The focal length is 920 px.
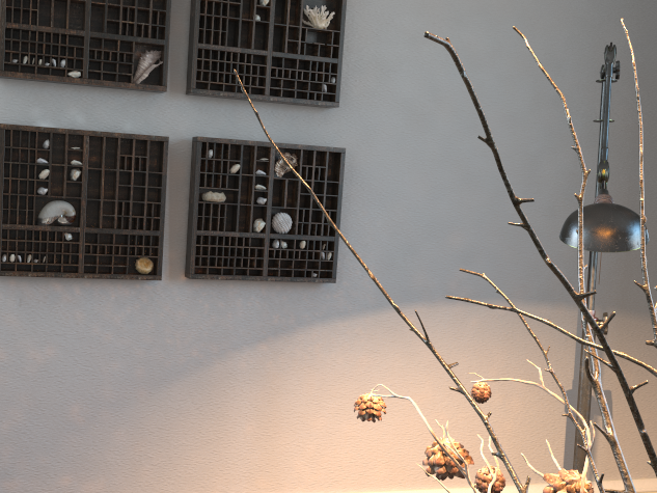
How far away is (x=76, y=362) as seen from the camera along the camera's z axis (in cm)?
260

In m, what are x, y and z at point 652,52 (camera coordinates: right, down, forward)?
(1.12, -0.67, 3.36)

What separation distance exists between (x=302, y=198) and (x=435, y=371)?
0.74 m

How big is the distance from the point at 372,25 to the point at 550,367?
2329 millimetres

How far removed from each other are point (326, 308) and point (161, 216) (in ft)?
2.03

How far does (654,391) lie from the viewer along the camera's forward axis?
11.2 feet

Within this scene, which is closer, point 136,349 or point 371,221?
point 136,349

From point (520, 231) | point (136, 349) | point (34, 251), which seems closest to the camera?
point (34, 251)

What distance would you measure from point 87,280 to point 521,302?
4.81 feet

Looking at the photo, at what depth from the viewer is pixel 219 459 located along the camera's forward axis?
2780 millimetres

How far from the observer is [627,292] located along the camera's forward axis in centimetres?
335

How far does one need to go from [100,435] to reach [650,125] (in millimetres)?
2169

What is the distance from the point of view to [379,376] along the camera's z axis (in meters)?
2.98

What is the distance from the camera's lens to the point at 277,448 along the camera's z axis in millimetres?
2854

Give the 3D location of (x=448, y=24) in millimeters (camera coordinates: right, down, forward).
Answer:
(383, -712, 3040)

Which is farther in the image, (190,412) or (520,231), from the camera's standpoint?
(520,231)

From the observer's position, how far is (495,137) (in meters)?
3.12

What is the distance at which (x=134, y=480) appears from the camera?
2678 millimetres

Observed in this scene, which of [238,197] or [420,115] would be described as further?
[420,115]

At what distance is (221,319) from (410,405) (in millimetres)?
713

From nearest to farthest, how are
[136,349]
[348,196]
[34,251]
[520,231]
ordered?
[34,251] < [136,349] < [348,196] < [520,231]

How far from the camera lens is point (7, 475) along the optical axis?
2533mm

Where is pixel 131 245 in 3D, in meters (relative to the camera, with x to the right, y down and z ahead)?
(-0.56, 0.00, 2.59)
